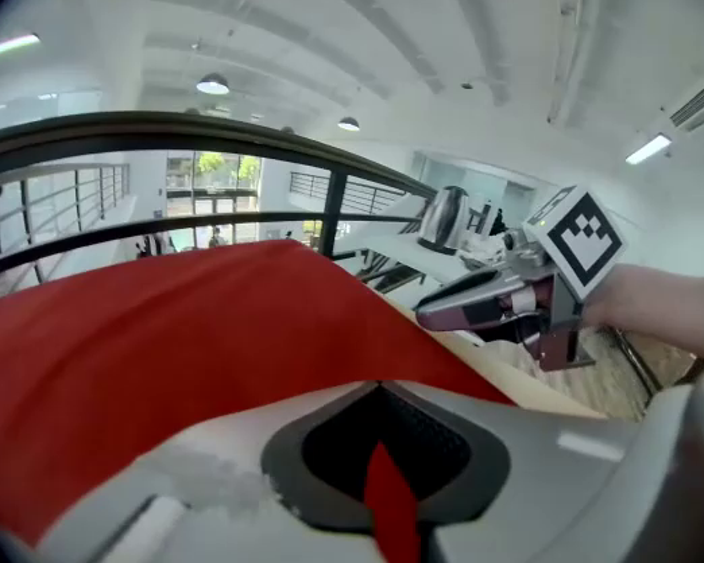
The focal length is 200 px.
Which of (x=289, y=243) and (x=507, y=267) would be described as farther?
(x=289, y=243)

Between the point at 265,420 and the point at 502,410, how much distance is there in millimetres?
91

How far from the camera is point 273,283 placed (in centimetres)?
30.0

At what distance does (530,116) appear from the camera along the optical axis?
7.910ft

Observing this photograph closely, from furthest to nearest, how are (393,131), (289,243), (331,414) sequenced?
(393,131), (289,243), (331,414)

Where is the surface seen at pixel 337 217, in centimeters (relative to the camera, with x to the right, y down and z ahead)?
(-5.6, -24.5, 76.1)

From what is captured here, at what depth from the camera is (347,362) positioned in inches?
7.66

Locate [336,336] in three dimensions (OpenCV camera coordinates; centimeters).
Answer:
(-1.8, 6.2, 22.6)

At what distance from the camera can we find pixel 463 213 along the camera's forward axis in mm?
586

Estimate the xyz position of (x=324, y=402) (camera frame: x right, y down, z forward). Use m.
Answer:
(-0.013, 0.053, 0.083)

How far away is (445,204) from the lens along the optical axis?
1.906ft

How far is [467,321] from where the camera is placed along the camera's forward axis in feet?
0.528

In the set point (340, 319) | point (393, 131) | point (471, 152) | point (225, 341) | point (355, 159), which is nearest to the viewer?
point (225, 341)

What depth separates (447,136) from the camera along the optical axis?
3757 millimetres

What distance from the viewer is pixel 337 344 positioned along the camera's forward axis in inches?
8.47

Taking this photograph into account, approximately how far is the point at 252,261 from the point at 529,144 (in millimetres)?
5135

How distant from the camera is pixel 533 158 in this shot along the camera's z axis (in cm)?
276.5

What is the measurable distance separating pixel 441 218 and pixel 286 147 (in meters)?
0.499

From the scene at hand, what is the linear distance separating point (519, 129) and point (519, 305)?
5116 millimetres

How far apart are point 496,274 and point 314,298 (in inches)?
8.87

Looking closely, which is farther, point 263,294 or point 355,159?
point 355,159

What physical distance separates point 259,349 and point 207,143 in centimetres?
45.7

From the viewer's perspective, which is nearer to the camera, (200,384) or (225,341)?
(200,384)
